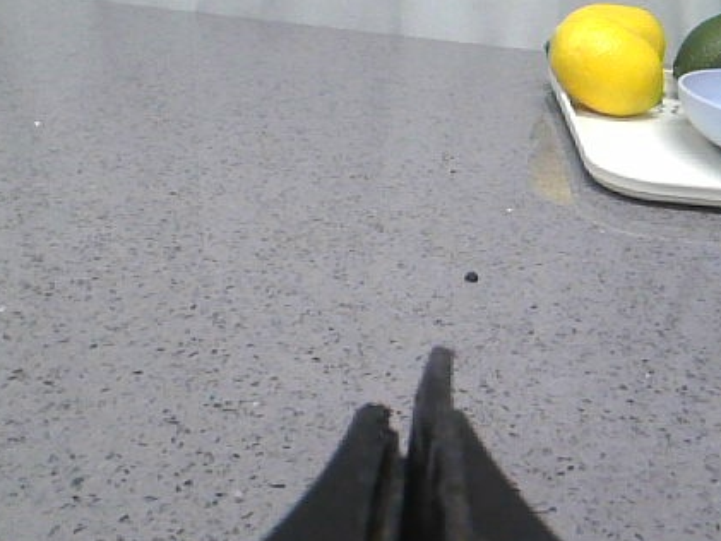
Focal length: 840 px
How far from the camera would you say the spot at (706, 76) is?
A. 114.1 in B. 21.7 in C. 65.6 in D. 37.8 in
B

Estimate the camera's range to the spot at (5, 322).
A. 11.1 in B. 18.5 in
A

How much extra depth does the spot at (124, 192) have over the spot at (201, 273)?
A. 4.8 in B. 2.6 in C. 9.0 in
B

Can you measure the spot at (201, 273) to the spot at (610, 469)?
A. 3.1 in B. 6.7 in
B

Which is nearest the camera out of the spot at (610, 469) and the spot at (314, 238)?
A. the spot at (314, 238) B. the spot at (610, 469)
B

